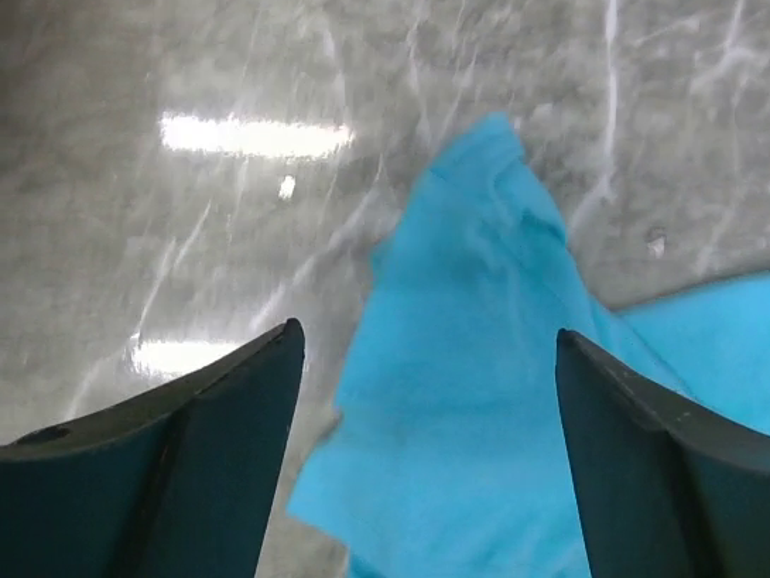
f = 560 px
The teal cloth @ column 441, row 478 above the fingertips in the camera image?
No.
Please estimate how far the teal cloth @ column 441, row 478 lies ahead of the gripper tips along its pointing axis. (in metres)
0.012 metres.
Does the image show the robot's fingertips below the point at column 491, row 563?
No.
